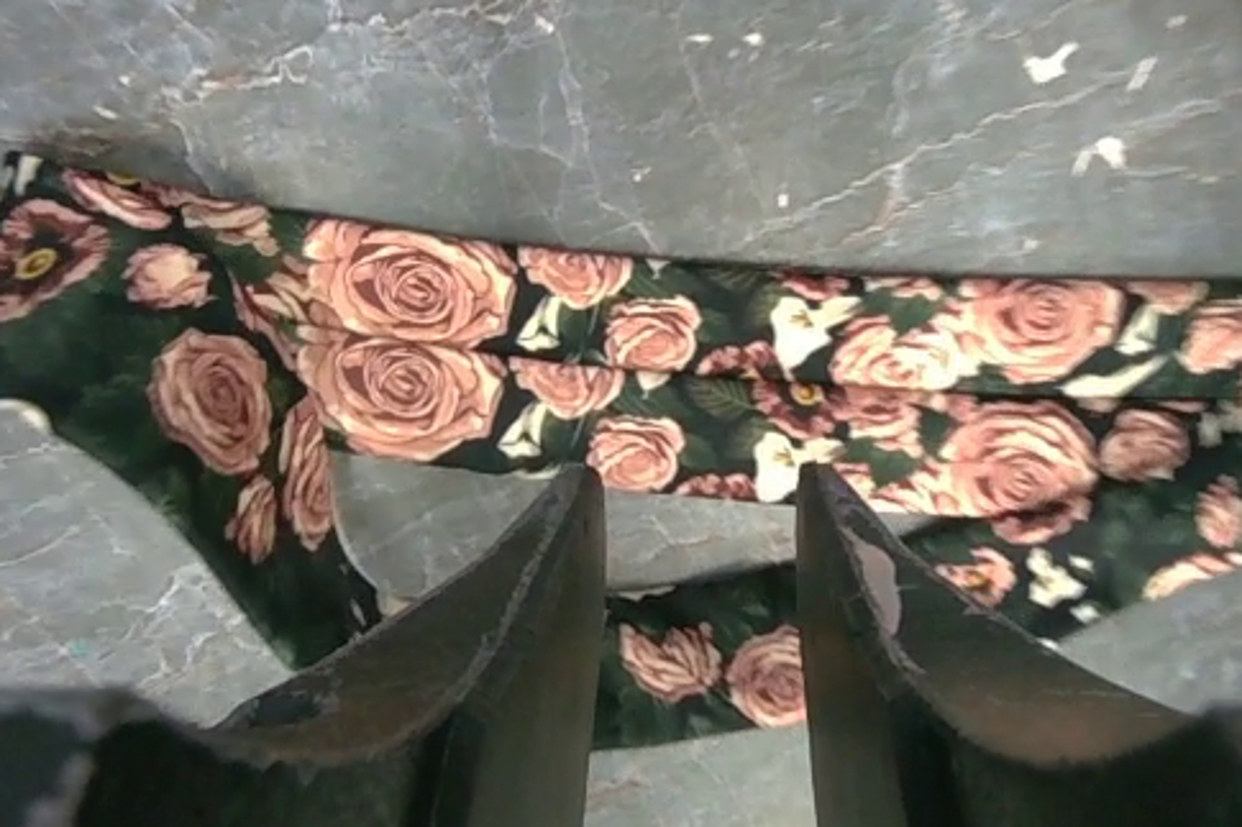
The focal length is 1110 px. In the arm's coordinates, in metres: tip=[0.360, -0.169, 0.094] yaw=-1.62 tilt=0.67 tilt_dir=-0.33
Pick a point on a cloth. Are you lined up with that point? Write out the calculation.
Cloth: at (1135, 428)
Where the gripper would land, going straight down: (616, 352)
Offset right in the picture ≈ 0.120 m
Offset up in the picture ≈ -0.026 m
Picture right, in the arm's axes = (cos(yaw), sin(yaw)) = (cos(-1.62), sin(-1.62)) = (-0.049, -0.999)
Picture up, in the arm's axes = (-sin(yaw), cos(yaw)) = (0.999, -0.049)
Move = offset right × picture right + offset up × picture up = 0.120 × (-0.049, -0.999) + (-0.026) × (0.999, -0.049) = (-0.032, -0.119) m
Goal = tip + move = (0.360, -0.169) + (-0.032, -0.119) = (0.328, -0.288) m
Length of the move = √((-0.032)² + (-0.119)²) = 0.123 m
Lined up (within 0.02 m)? 0.123 ≥ 0.02, so no
